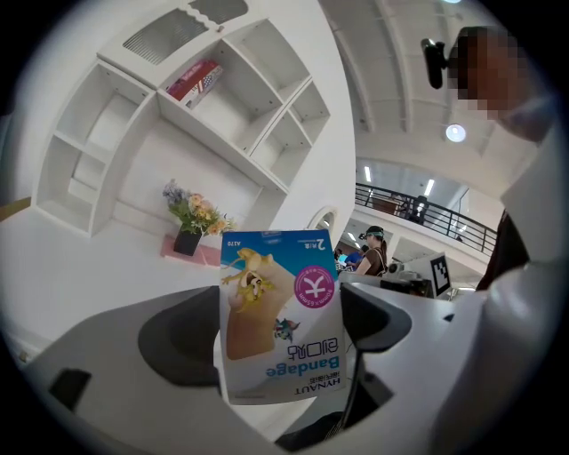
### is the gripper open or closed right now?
it's partly closed, with its jaws gripping the sides of a bandage box.

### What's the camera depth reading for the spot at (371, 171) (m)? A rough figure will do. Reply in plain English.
It's about 4.9 m away.

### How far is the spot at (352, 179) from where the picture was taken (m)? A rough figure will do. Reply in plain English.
I'd say 1.9 m.

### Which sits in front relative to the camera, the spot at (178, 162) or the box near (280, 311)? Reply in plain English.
It looks like the box near (280, 311) is nearer.

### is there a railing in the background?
yes, on the upper level

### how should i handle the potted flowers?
hold them by the dark pot and keep it upright so the flowers don't get crushed.

